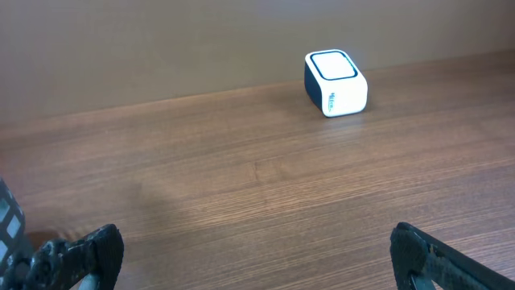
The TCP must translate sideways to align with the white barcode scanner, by 5 inches to the right.
